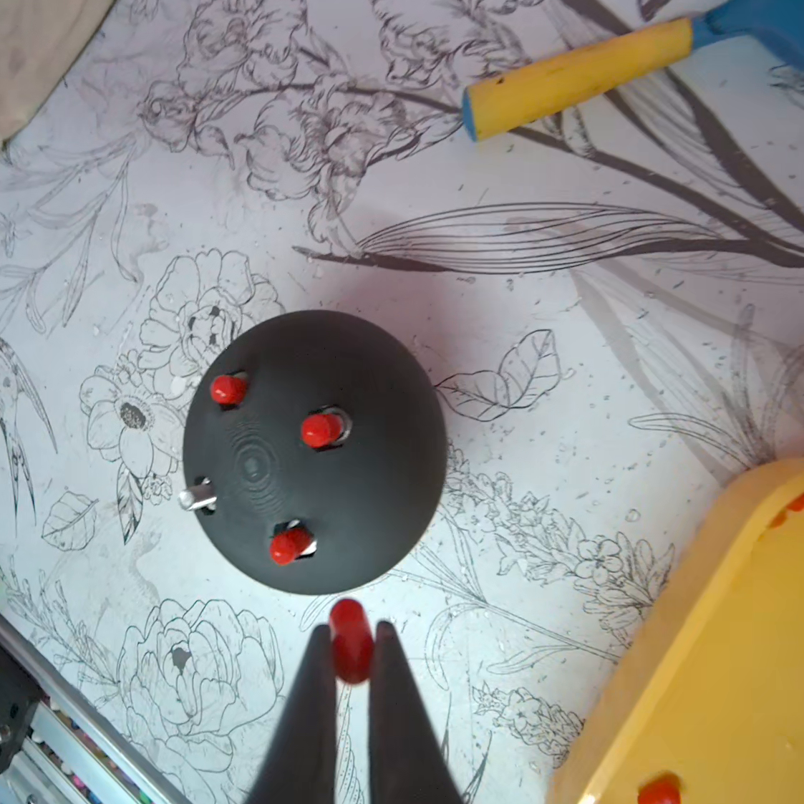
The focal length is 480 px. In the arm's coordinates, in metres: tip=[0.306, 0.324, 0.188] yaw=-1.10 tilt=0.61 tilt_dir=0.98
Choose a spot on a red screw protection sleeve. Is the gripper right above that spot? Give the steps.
Red screw protection sleeve: at (351, 642)
Going straight down, the gripper lands at: (459, 498)
Error right in the picture ≈ 0.001 m
Error up in the picture ≈ 0.004 m
Picture right, in the arm's axes = (cos(yaw), sin(yaw)) = (cos(-1.10), sin(-1.10)) = (0.454, -0.891)
Picture up, in the arm's axes = (-sin(yaw), cos(yaw)) = (0.891, 0.454)
Move = error right * picture right + error up * picture up = 0.001 * (0.454, -0.891) + 0.004 * (0.891, 0.454) = (0.004, 0.001) m
New position = tip + move = (0.306, 0.324) + (0.004, 0.001) = (0.310, 0.325) m
Distance to move = sqrt(0.004^2 + 0.001^2) = 0.004 m
Lined up (within 0.02 m)? 0.004 < 0.02, so yes
